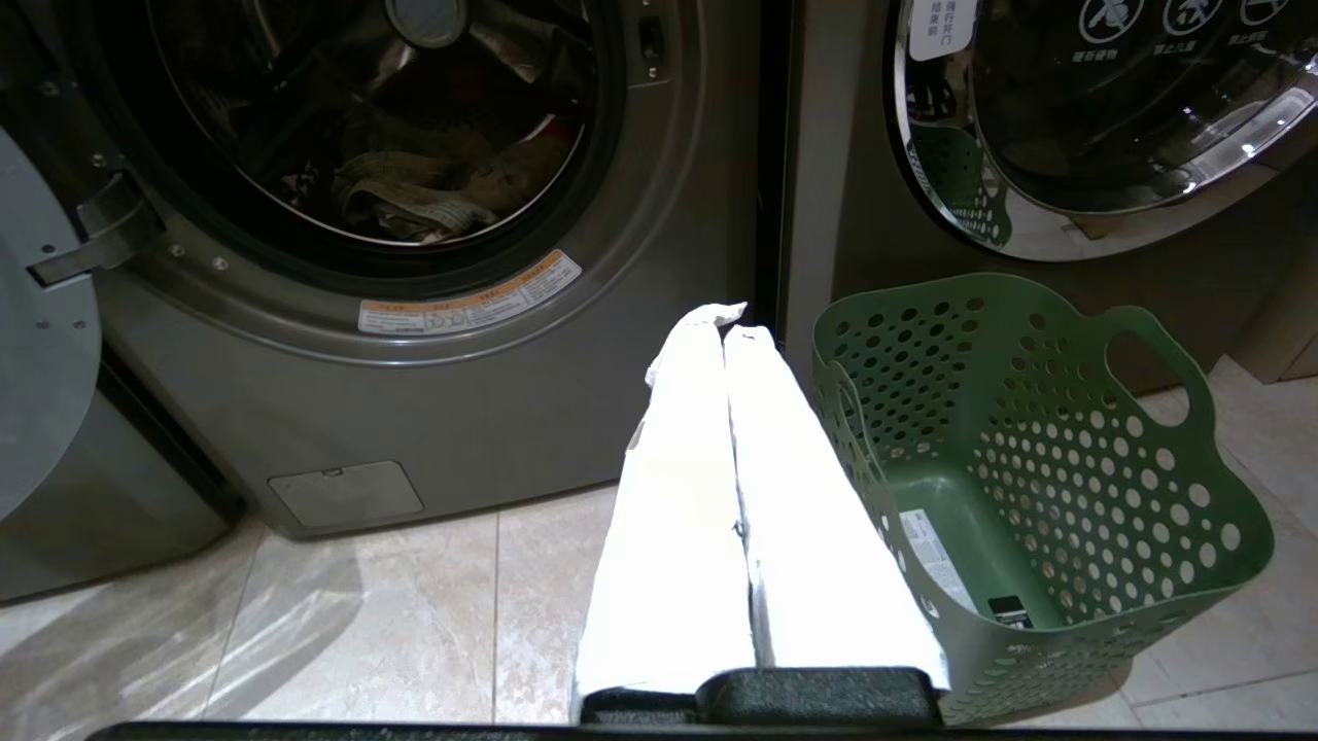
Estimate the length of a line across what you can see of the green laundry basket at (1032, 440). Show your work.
Real size ≈ 39.8 cm
Opposite edges: (964, 275), (1123, 660)
Size in pixels = √((1123 - 964)² + (660 - 275)²) = 417 px
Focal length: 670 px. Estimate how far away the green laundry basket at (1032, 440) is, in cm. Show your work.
Depth = focal length · real size / size in pixels = 670 · 39.8 / 417 = 63.9 cm
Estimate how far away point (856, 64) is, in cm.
58.6
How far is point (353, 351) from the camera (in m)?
0.713
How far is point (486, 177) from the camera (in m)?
0.804
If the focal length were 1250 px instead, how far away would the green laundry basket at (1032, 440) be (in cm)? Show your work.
Depth = focal length · real size / size in pixels = 1250 · 39.8 / 417 = 119.3 cm
